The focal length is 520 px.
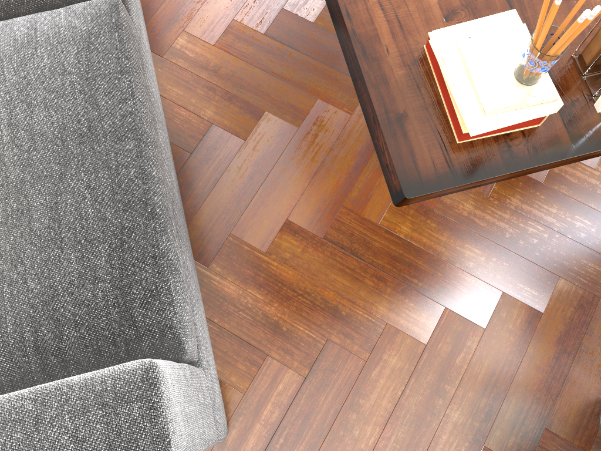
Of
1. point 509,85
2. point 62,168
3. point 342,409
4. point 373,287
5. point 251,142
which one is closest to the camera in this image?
point 509,85

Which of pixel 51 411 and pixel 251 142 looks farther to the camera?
pixel 251 142

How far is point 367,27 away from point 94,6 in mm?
920

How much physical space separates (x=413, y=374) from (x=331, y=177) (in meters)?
0.68

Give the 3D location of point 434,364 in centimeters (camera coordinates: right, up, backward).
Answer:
(40, -38, -157)

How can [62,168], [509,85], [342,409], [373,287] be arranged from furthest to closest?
[373,287] > [342,409] > [62,168] > [509,85]

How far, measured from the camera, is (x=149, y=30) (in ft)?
6.32

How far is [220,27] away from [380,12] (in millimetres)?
1052

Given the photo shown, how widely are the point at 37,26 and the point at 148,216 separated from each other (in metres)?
0.68

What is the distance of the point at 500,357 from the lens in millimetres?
1571

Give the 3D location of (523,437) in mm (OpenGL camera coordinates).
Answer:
(644, -581, -1505)

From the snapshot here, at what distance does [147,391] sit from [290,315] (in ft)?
2.37

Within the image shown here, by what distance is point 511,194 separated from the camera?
1.72 m

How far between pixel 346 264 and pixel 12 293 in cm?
94

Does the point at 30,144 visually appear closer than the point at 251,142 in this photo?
Yes

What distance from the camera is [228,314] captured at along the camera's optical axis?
1617 millimetres

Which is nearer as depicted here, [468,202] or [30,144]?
[30,144]

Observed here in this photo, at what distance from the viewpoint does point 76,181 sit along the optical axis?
1.33 metres

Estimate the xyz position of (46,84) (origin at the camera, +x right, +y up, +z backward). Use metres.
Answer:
(-0.69, 0.41, -1.41)

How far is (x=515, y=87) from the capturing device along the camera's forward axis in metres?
0.90

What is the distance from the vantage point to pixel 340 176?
5.74ft

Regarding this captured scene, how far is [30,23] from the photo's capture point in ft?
4.91

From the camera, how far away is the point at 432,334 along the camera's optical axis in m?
1.59
